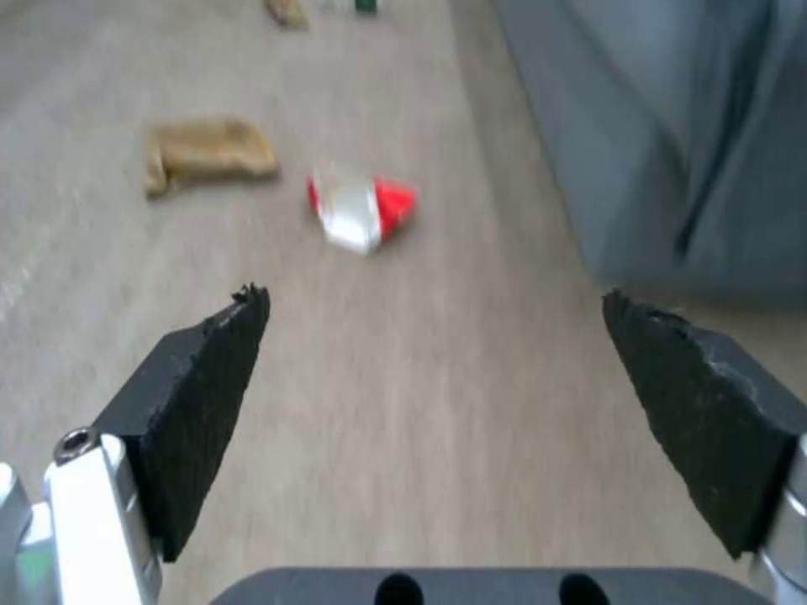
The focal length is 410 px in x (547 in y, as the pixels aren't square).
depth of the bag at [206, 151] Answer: 57.5 centimetres
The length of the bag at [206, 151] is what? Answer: 16.3 centimetres
